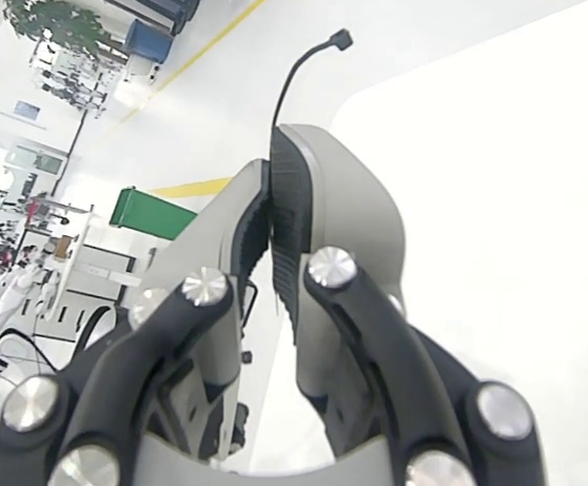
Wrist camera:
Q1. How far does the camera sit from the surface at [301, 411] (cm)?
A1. roughly 51.2 cm

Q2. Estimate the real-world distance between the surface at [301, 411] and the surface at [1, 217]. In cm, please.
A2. roughly 624.9 cm

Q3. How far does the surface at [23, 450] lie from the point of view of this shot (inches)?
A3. roughly 2.7 in

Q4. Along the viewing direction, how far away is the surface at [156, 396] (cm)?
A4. roughly 7.8 cm

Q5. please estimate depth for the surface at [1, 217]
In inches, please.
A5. roughly 219.9 in

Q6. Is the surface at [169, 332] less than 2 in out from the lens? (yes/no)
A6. no

